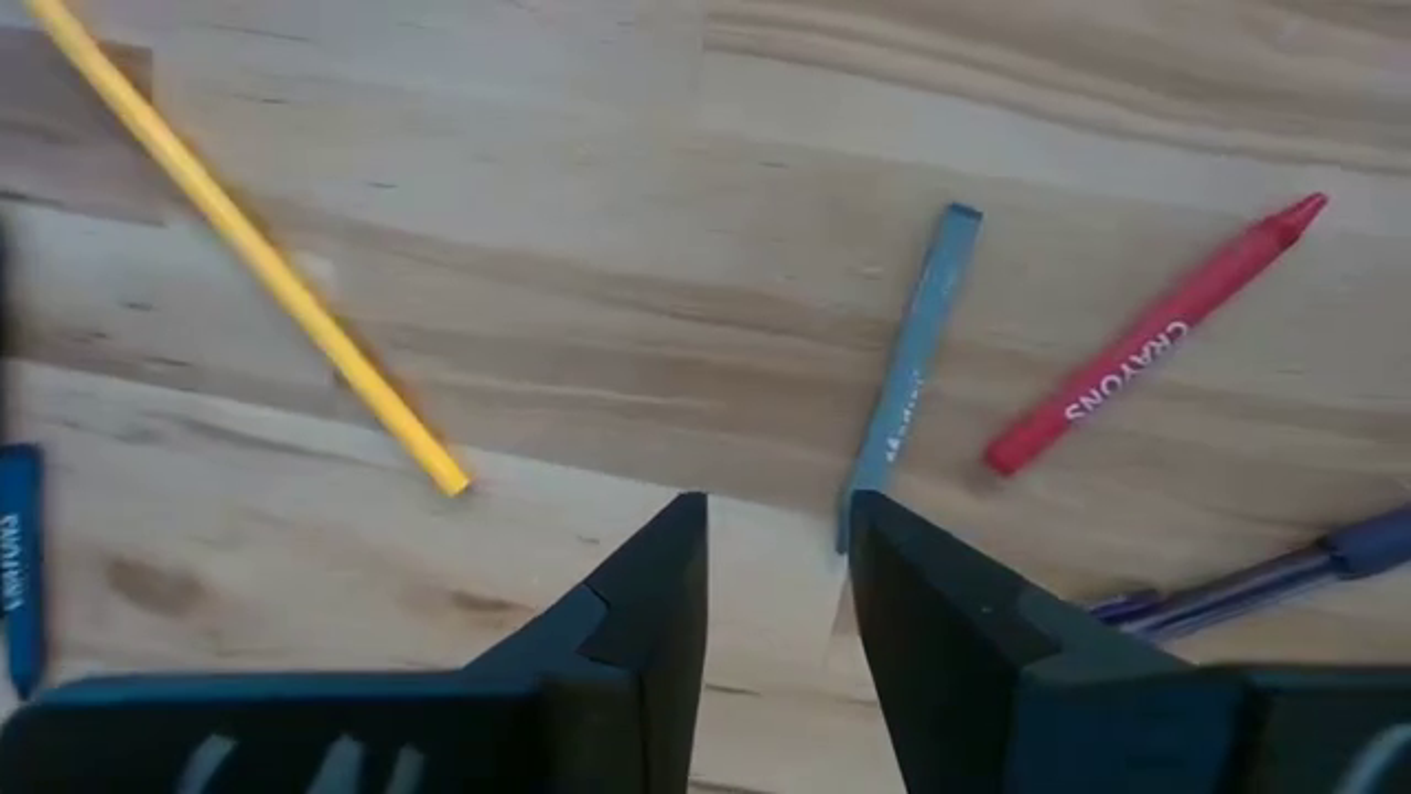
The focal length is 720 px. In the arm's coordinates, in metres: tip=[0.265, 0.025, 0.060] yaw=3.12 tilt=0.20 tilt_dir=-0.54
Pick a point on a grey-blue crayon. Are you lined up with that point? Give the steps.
Grey-blue crayon: at (957, 230)
Where the gripper would land: (813, 400)
Offset right in the image ≈ 0.031 m
Offset up in the image ≈ 0.043 m
Image right, in the arm's axes = (cos(yaw), sin(yaw)) = (cos(3.12), sin(3.12)) = (-1.000, 0.022)
Image up, in the arm's axes = (-sin(yaw), cos(yaw)) = (-0.022, -1.000)
Move = offset right × image right + offset up × image up = 0.031 × (-1.000, 0.022) + 0.043 × (-0.022, -1.000) = (-0.032, -0.042) m
New position = tip + move = (0.265, 0.025) + (-0.032, -0.042) = (0.233, -0.017) m
Distance to move = √((-0.032)² + (-0.042)²) = 0.053 m
Lined up (within 0.02 m)? 0.053 ≥ 0.02, so no
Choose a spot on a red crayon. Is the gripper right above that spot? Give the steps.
Red crayon: at (1169, 320)
Where the gripper would land: (813, 400)
Offset right in the image ≈ 0.080 m
Offset up in the image ≈ 0.023 m
Image right, in the arm's axes = (cos(yaw), sin(yaw)) = (cos(3.12), sin(3.12)) = (-1.000, 0.022)
Image up, in the arm's axes = (-sin(yaw), cos(yaw)) = (-0.022, -1.000)
Move = offset right × image right + offset up × image up = 0.080 × (-1.000, 0.022) + 0.023 × (-0.022, -1.000) = (-0.081, -0.021) m
New position = tip + move = (0.265, 0.025) + (-0.081, -0.021) = (0.184, 0.004) m
Distance to move = √((-0.081)² + (-0.021)²) = 0.084 m
Lined up (within 0.02 m)? 0.084 ≥ 0.02, so no
